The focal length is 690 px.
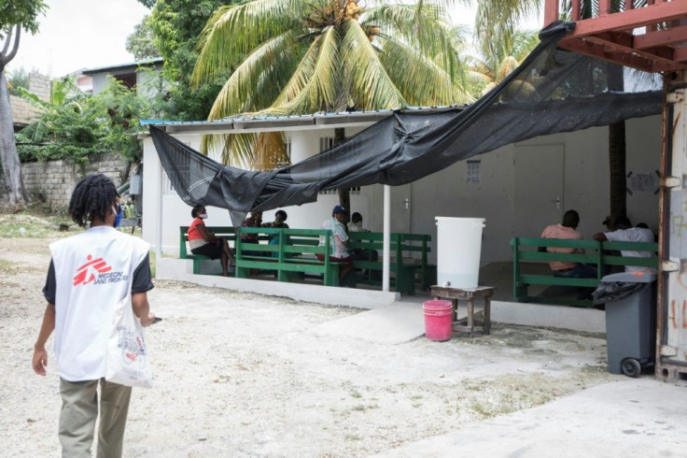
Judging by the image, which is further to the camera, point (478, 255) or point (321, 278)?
point (321, 278)

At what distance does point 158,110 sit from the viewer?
2228cm

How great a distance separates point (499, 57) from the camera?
13383mm

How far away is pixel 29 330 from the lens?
27.9 feet

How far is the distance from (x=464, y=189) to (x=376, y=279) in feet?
11.6

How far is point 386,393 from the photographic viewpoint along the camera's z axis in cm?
594

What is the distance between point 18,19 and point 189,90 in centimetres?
1100

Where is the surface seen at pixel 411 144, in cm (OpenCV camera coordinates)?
(88, -109, 891)

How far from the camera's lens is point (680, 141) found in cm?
630

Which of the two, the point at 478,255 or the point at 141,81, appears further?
the point at 141,81

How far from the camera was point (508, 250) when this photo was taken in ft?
43.3

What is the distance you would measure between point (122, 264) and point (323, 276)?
27.3 feet

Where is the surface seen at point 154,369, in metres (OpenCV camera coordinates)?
(-1.83, 1.36, 6.68)

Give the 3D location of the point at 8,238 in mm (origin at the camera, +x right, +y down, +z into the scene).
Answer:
(-9706, 284, 19953)

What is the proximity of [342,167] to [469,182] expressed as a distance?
4.53 metres

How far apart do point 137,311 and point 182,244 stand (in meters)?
9.58

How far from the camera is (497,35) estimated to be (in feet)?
38.4

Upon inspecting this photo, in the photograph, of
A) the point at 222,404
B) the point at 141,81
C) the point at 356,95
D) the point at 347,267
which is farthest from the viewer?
the point at 141,81

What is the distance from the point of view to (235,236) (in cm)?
1186

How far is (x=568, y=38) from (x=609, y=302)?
248 cm

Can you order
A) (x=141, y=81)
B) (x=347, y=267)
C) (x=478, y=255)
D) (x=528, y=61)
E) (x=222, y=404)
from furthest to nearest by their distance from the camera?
1. (x=141, y=81)
2. (x=347, y=267)
3. (x=478, y=255)
4. (x=528, y=61)
5. (x=222, y=404)

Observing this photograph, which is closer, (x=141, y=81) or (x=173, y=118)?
(x=173, y=118)

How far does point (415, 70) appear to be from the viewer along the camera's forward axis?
15.0m
